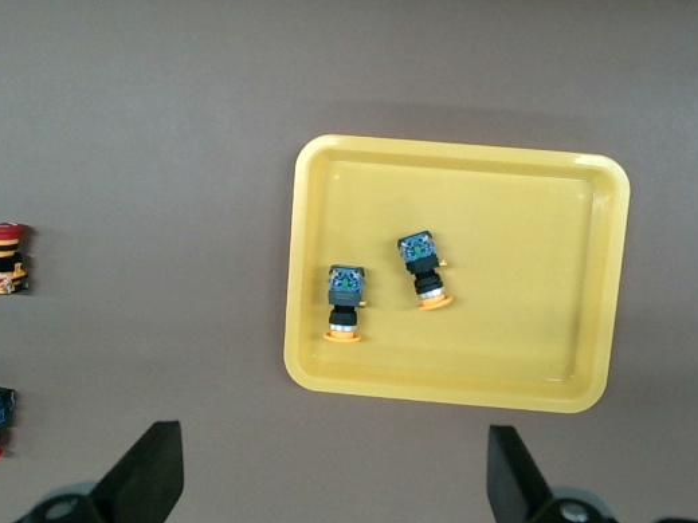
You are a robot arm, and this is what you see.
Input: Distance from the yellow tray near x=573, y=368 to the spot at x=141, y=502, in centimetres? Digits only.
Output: 51.2
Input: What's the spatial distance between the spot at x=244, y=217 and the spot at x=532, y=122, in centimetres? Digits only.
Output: 31.9
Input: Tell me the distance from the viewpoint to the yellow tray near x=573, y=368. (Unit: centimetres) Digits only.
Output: 54.6
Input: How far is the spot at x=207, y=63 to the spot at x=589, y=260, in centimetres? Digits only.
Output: 45.3
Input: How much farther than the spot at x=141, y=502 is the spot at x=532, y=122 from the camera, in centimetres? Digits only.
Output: 39.6
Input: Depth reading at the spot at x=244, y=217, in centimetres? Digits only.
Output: 56.5
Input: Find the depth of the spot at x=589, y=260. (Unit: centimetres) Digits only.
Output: 53.0
